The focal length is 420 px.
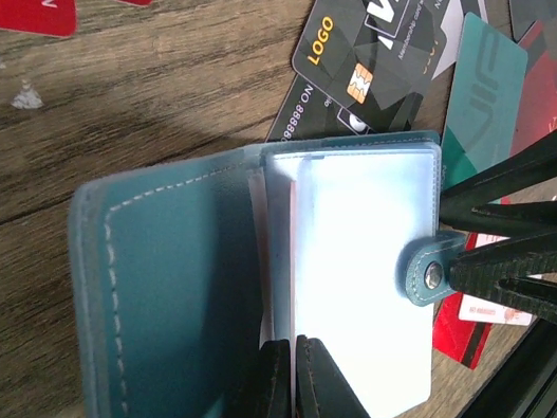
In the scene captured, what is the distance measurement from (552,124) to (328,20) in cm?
17.3

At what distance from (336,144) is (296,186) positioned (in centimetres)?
2.5

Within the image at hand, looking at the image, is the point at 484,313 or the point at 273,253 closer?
the point at 273,253

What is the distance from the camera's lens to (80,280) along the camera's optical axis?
0.256ft

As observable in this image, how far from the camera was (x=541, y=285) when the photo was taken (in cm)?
14.1

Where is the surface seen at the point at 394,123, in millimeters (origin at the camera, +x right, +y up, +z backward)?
(43, 32, -151)

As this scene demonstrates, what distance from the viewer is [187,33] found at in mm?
103

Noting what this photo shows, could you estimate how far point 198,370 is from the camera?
0.096 meters

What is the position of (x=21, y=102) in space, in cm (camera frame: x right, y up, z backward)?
(-5.3, 2.2, -8.6)

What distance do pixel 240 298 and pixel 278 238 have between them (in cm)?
1.8

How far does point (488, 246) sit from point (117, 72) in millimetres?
122

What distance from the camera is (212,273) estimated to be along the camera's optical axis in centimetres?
9.9

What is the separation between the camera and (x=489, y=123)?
0.615 ft

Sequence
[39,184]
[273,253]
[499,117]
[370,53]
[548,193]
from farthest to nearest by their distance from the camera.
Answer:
1. [548,193]
2. [499,117]
3. [370,53]
4. [273,253]
5. [39,184]

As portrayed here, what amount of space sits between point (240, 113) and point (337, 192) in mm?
36

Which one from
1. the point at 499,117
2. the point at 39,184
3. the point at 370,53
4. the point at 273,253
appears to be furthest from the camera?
the point at 499,117

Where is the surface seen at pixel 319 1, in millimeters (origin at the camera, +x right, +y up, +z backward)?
(12, 62, -124)

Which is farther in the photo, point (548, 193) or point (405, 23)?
point (548, 193)

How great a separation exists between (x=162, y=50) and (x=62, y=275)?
57 mm

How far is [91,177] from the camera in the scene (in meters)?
0.095

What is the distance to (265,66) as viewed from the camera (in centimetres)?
11.7

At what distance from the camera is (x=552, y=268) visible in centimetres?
12.3

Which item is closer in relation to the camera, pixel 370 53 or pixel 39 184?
pixel 39 184
